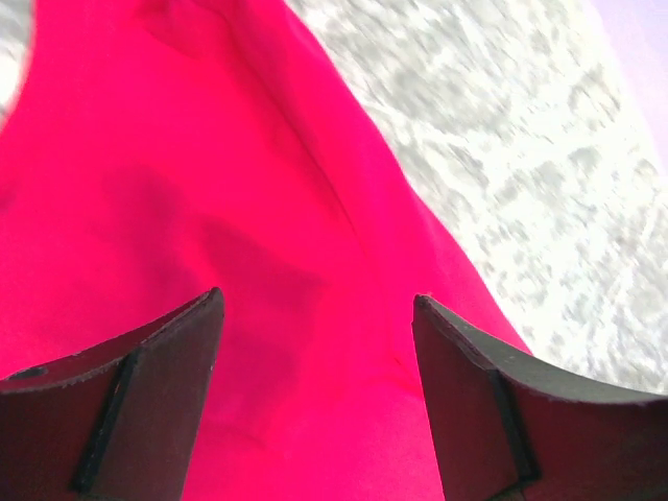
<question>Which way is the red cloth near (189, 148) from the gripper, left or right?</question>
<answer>left</answer>
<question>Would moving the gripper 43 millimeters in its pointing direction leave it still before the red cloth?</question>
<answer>yes</answer>
